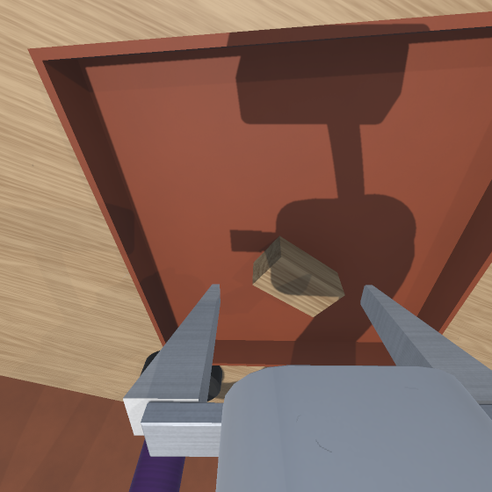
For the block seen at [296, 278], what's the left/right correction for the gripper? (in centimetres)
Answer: Right: 1.0 cm.
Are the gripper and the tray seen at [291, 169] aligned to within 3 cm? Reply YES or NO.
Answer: NO.
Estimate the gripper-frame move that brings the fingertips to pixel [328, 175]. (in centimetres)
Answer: Right: 2.4 cm, up: 5.0 cm and forward: 4.4 cm.
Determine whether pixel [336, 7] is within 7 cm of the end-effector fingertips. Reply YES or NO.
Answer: NO.
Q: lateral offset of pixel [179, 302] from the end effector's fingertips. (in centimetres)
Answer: Left: 8.0 cm.
